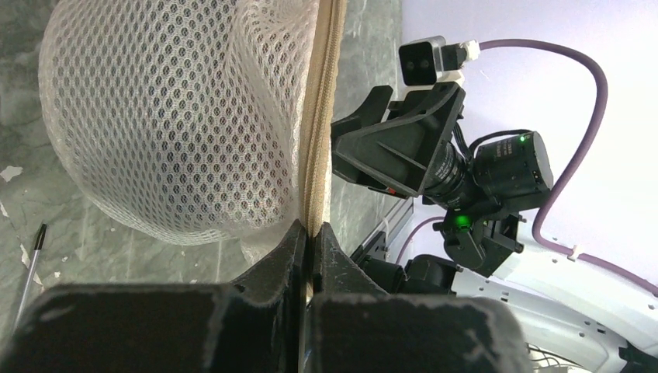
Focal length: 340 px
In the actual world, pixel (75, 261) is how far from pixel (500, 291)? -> 471 millimetres
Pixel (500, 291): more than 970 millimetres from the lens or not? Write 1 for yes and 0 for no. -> 0
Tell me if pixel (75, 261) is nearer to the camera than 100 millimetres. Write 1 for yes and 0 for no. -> 0
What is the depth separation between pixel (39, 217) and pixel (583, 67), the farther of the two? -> 354 millimetres
